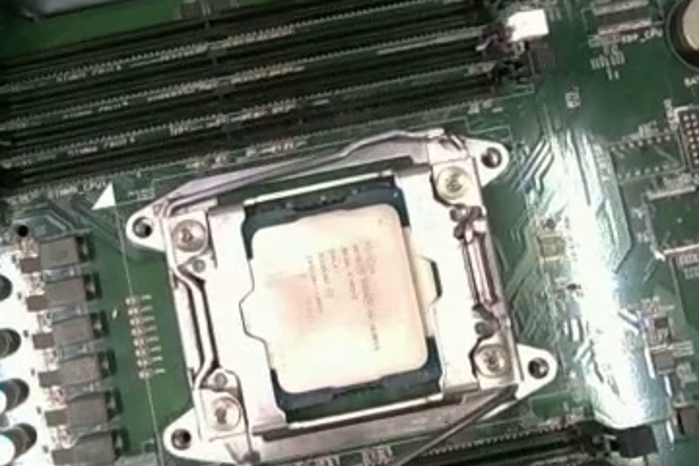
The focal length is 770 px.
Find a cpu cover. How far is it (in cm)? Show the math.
Position in the image: (470, 294)
Edge pixels: (182, 336), (495, 262)
Span in pixels = sqrt((495 - 182)^2 + (336 - 262)^2) = 322 px
Actual span: about 8.3 cm
Distance from the camera = focal length * actual span / span in pixels = 770 * 8.3 / 322 = 19.8 cm
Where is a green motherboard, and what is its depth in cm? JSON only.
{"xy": [674, 208], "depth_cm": 20.3}
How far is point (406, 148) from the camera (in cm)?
20.3
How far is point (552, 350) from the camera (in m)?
0.200
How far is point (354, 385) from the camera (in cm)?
19.5
